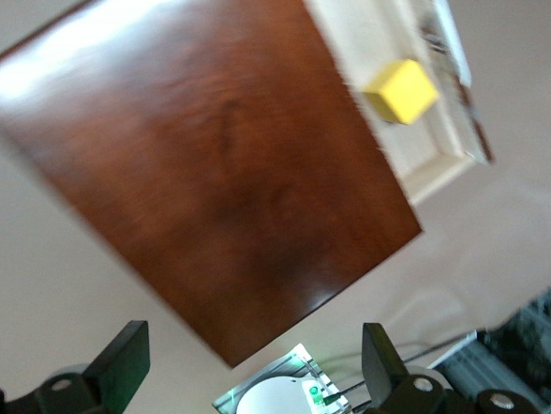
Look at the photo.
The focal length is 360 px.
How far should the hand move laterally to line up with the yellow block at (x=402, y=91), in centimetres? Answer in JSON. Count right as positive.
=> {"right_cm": 14.2}
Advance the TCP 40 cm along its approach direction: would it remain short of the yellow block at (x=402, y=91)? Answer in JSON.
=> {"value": false}
